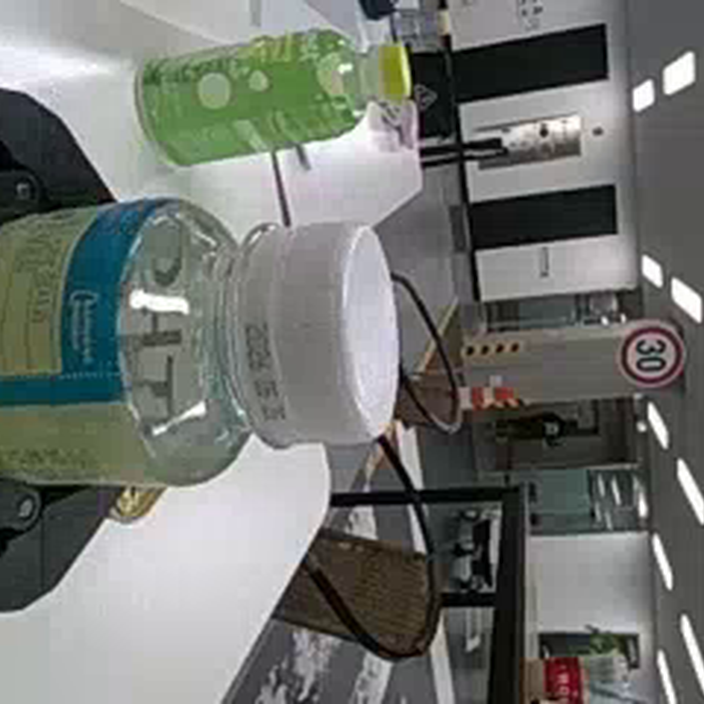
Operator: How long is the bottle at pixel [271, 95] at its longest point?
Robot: Roughly 6.0 inches.
